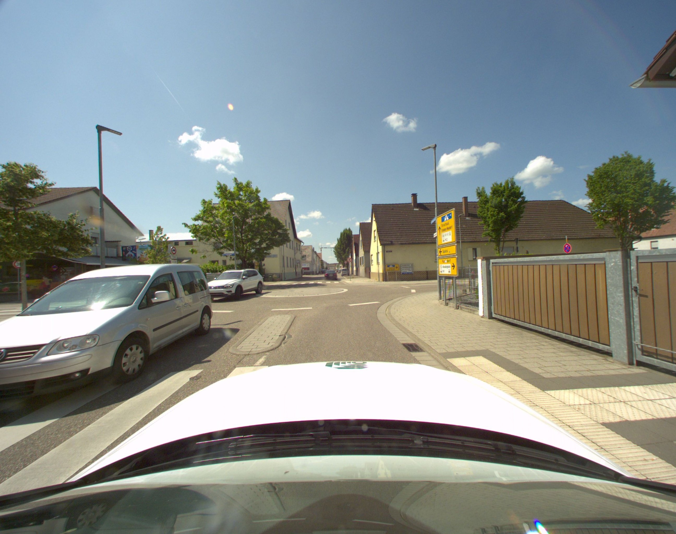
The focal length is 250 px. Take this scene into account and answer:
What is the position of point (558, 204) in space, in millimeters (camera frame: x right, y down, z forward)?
(26148, -7279, 30637)

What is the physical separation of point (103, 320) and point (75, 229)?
25.5 feet

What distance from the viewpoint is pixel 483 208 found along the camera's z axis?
1004 inches

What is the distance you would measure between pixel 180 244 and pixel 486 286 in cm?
4315

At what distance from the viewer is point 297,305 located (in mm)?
10673

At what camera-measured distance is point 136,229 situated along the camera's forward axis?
3045 centimetres

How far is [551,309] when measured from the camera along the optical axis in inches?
193

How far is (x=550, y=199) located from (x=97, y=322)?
41129 millimetres

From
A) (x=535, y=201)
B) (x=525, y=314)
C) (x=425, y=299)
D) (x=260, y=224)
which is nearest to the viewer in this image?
(x=525, y=314)

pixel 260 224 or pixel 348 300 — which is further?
pixel 260 224

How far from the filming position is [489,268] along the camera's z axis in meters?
6.84

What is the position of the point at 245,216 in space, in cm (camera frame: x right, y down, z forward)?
(-934, -463, 2439)

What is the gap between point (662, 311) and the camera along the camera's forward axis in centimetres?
325

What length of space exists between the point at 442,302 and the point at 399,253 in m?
16.8

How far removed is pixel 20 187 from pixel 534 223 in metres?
37.5

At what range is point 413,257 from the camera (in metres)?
26.3

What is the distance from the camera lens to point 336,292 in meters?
15.0

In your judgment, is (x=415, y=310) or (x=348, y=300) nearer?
(x=415, y=310)

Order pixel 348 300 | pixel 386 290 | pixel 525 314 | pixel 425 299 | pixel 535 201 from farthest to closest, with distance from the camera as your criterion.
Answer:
1. pixel 535 201
2. pixel 386 290
3. pixel 348 300
4. pixel 425 299
5. pixel 525 314

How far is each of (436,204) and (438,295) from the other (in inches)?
147

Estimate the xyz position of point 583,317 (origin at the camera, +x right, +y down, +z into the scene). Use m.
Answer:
(4.10, 0.88, 4.31)

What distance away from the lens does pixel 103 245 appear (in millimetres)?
8189

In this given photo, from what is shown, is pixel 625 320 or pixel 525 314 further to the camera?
pixel 525 314
